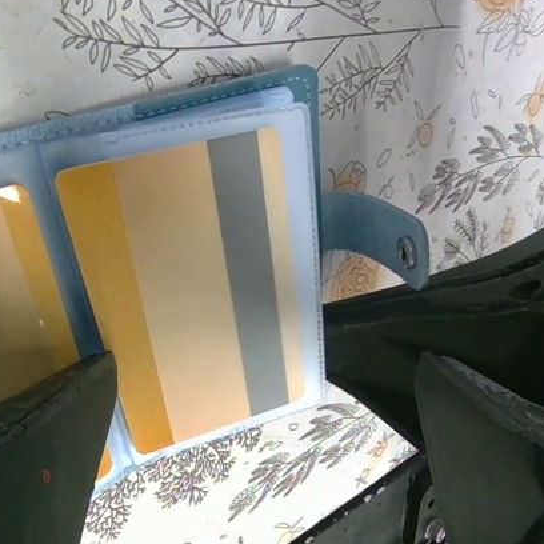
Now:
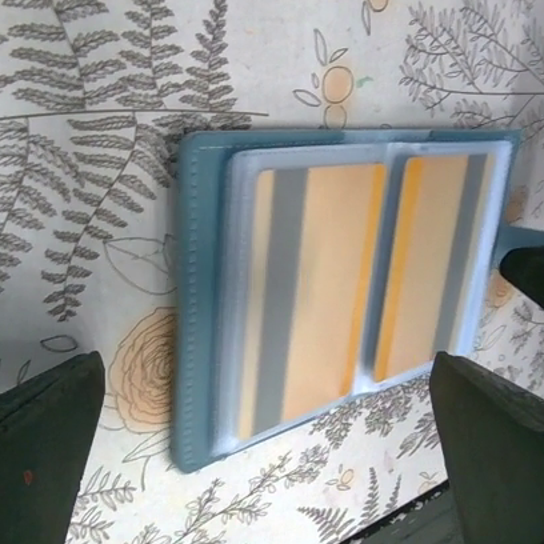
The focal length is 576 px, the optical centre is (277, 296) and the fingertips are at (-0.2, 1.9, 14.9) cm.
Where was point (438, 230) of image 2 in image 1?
[186, 255]
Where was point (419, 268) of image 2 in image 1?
[168, 311]
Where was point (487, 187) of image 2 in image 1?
[275, 173]
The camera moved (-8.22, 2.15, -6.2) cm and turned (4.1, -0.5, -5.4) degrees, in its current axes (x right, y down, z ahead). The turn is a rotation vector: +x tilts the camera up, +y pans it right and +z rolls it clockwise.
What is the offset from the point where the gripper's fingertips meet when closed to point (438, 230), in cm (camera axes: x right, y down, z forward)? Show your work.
Same point in image 1: (186, 255)
Lens distortion: small
Corrected for the turn = (186, 255) rotated by (-4.1, 0.5, 5.4) degrees = (194, 288)
Parallax in x = 194 - 438 = -244 px
Pixels from centre = 194 - 277 = -83 px
Depth = (focal length * move right - pixels from centre * move ahead) / parallax = (576 * (-8.22) - (-83) * (-6.2)) / (-244) = (-4734.72 - 514.6) / (-244) = -5249.32 / (-244) = 21.5 cm
Right of the camera = (x - centre x) * depth / focal length = (438 - 277) * 21.5 / 576 = 6.0 cm
Down from the camera = (y - centre y) * depth / focal length = (230 - 296) * 21.5 / 576 = -2.5 cm
Offset = (right, down, depth) - fingertips = (6.0, -2.5, 21.5) - (-0.2, 1.9, 14.9) = (6.2, -4.4, 6.6) cm
Between the fingers? no
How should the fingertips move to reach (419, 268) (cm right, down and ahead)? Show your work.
Same point in image 1: (168, 311)
Lens distortion: small
Corrected for the turn = (168, 311) rotated by (-4.1, 0.5, 5.4) degrees = (170, 342)
Parallax in x = 170 - 419 = -249 px
Pixels from centre = 170 - 277 = -107 px
Depth = (focal length * move right - pixels from centre * move ahead) / parallax = (576 * (-8.22) - (-107) * (-6.2)) / (-249) = (-4734.72 - 663.4) / (-249) = -5398.12 / (-249) = 21.7 cm
Right of the camera = (x - centre x) * depth / focal length = (419 - 277) * 21.7 / 576 = 5.3 cm
Down from the camera = (y - centre y) * depth / focal length = (268 - 296) * 21.7 / 576 = -1.1 cm
Offset = (right, down, depth) - fingertips = (5.3, -1.1, 21.7) - (-0.2, 1.9, 14.9) = (5.5, -3.0, 6.8) cm
Between the fingers? no
